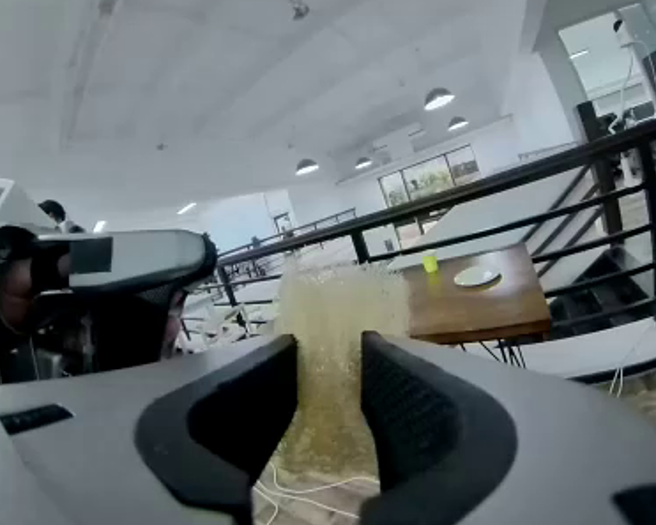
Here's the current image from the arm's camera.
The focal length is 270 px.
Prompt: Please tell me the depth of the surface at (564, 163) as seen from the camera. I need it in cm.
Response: 86.8 cm

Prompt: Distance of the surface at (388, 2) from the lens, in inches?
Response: 102.7 in

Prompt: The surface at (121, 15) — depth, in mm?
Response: 1651 mm

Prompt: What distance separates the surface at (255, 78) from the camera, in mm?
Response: 3657 mm

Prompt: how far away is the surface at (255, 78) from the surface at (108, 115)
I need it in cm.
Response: 251.3 cm

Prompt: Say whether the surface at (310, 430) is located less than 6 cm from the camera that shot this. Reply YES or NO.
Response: NO

